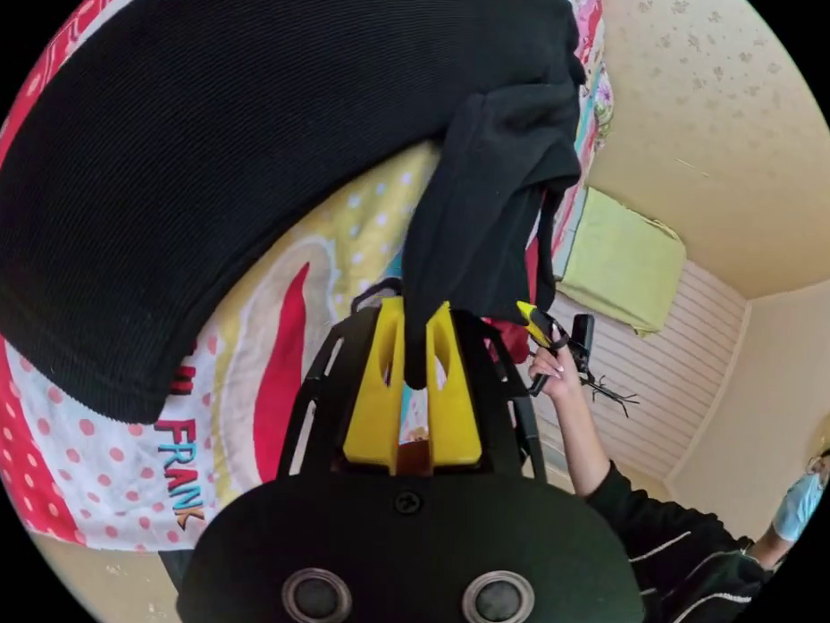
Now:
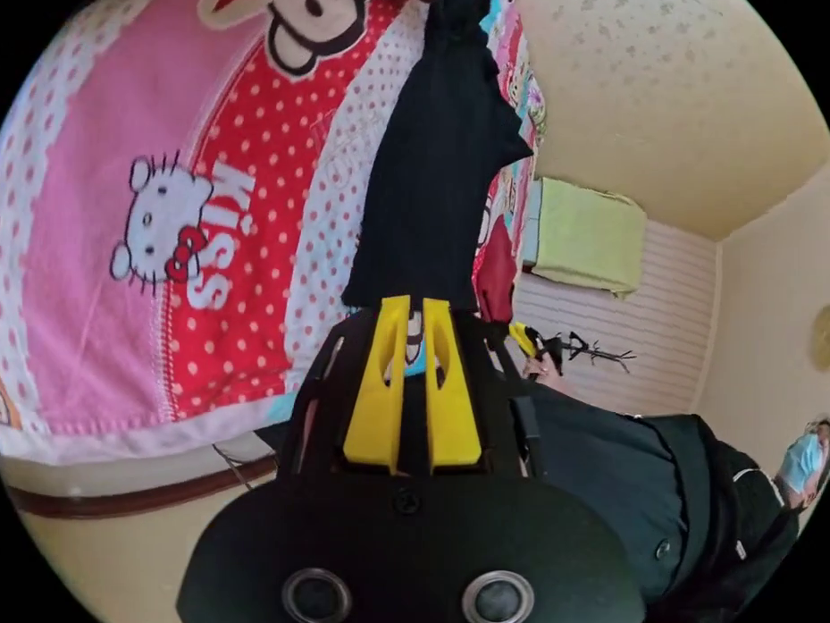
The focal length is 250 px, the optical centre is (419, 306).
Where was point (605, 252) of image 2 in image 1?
[638, 284]
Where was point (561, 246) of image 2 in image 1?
[594, 267]
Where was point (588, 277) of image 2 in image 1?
[613, 307]
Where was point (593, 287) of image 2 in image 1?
[616, 318]
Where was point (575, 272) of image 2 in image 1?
[602, 298]
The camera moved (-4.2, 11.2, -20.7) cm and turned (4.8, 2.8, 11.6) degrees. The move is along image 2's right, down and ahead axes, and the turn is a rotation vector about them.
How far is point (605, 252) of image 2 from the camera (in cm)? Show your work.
Same point in image 1: (638, 284)
Lens distortion: too large to triangulate
Depth by eye ~ 205.5 cm
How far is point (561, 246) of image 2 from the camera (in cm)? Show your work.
Same point in image 1: (594, 267)
Lens distortion: too large to triangulate
Depth by eye ~ 218.1 cm
